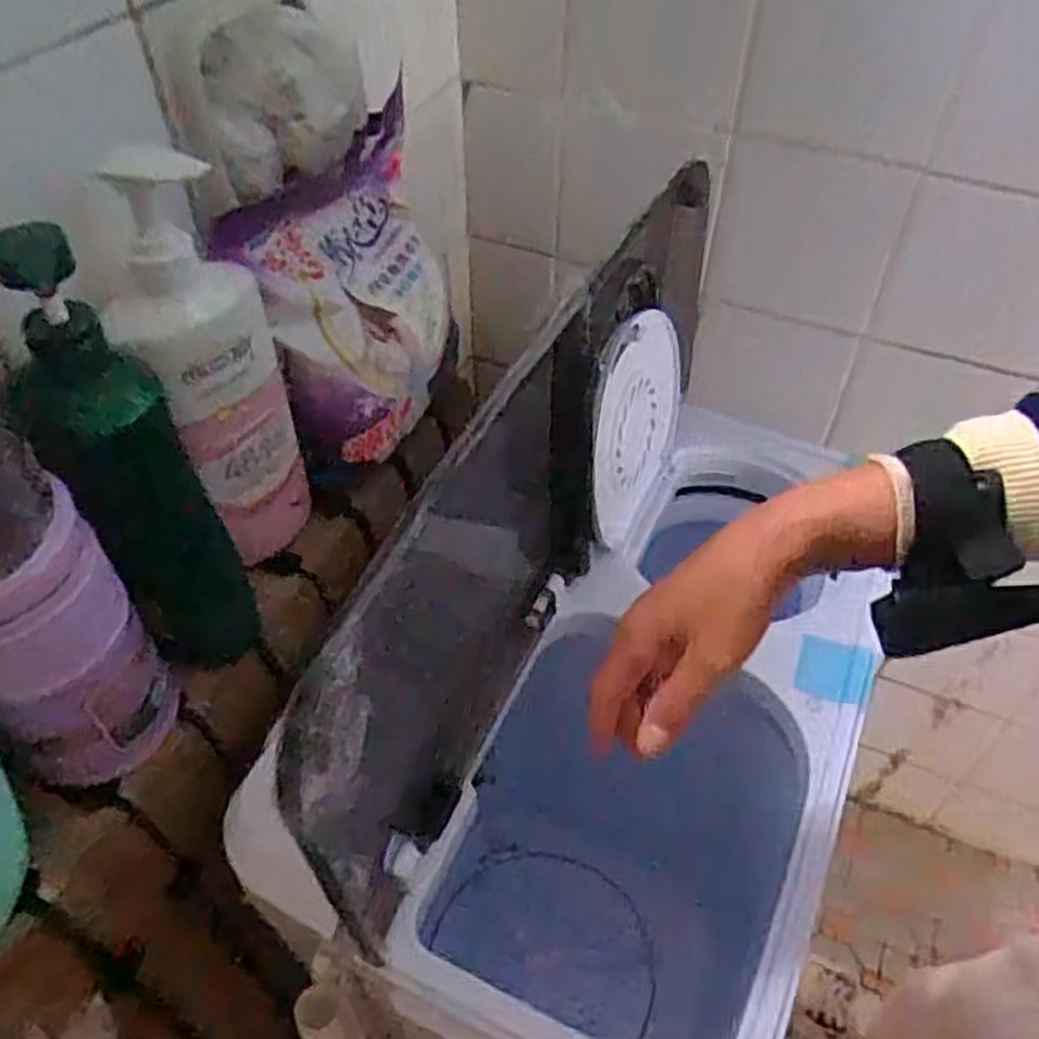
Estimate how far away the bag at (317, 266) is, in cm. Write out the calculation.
Edge pixels: (400, 69), (310, 458)
Real size ≈ 28.3 cm
Size in the image = √((400 - 310)² + (458 - 69)²) = 399 px
Focal length ≈ 870 px
Depth = focal length × real size / size in the image = 870 × 28.3 / 399 = 61.7 cm
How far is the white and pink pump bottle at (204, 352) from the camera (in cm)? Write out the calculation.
Edge pixels: (116, 148), (277, 556)
Real size ≈ 26.0 cm
Size in the image = √((277 - 116)² + (556 - 148)²) = 439 px
Depth = focal length × real size / size in the image = 870 × 26.0 / 439 = 51.5 cm
